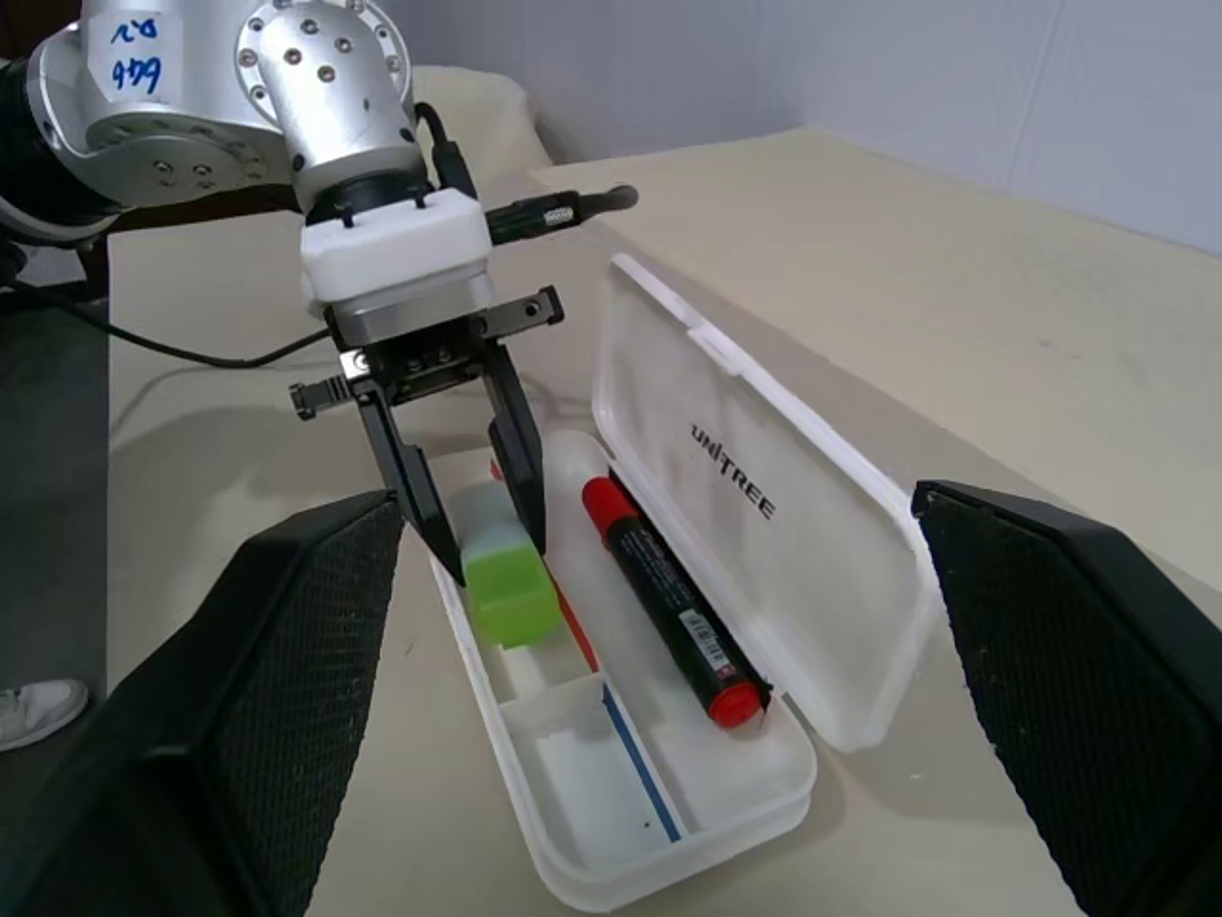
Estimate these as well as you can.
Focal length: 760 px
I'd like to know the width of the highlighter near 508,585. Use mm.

28

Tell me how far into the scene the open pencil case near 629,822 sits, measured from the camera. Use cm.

21.6

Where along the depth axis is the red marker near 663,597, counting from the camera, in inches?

10.3

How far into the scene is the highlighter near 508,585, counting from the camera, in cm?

25.8

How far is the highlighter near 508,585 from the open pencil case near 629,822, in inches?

3.3

